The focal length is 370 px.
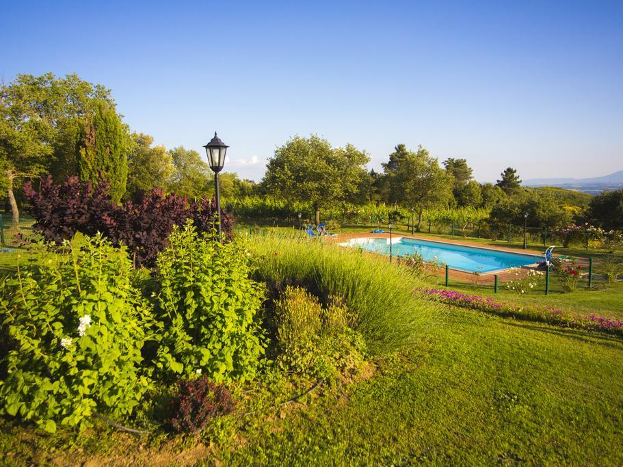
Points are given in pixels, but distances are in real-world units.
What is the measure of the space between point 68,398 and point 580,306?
8320 mm

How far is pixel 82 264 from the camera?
310 cm

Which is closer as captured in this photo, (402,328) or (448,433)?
(448,433)

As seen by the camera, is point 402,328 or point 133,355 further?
point 402,328

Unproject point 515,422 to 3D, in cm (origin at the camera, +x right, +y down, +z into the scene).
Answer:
(179, 165, 324)

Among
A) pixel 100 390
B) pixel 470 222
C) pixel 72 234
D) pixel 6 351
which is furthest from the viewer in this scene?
pixel 470 222

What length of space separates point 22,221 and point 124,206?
49.4ft

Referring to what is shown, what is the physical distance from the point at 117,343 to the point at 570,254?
640 inches

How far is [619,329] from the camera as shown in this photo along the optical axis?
5511 mm

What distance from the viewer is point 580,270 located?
9.38 metres

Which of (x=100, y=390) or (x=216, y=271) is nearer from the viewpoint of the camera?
(x=100, y=390)

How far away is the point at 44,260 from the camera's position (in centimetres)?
309

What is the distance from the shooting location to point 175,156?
46.0 meters

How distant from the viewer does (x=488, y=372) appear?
4166 mm

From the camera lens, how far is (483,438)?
3.02 m

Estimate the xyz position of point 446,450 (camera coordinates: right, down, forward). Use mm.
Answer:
(1041, 1680, 2858)

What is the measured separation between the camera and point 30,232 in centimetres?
1572

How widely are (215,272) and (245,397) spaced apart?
1224 mm

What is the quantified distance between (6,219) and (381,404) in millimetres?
20918

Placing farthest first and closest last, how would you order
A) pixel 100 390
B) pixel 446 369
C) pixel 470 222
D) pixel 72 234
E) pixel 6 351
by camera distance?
1. pixel 470 222
2. pixel 72 234
3. pixel 446 369
4. pixel 6 351
5. pixel 100 390

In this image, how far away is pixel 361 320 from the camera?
453 centimetres

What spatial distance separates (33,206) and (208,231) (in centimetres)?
359

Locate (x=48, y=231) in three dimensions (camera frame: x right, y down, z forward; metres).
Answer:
(-5.45, -0.04, 7.69)
